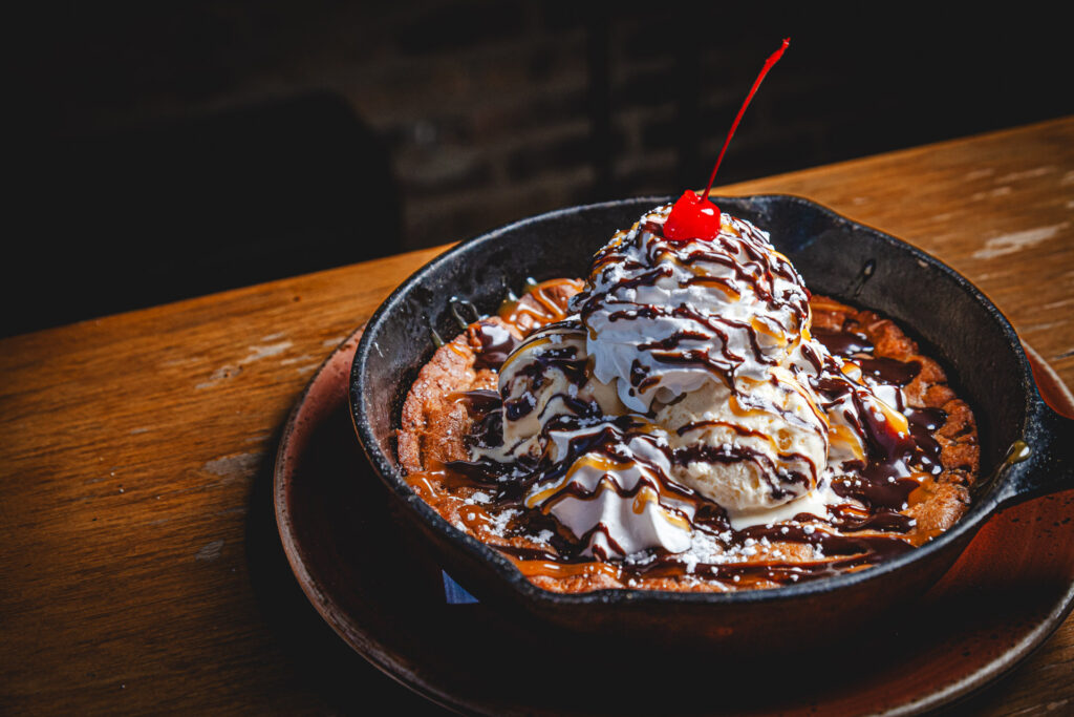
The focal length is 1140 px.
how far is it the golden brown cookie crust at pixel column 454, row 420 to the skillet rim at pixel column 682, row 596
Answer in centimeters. 10.5
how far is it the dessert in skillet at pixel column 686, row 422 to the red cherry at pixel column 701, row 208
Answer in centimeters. 5.4
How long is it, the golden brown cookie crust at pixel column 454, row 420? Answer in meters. 0.152
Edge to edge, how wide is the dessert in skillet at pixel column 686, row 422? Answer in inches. 5.6
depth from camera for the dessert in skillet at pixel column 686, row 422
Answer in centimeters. 27.8
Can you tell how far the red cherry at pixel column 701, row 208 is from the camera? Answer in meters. 0.286
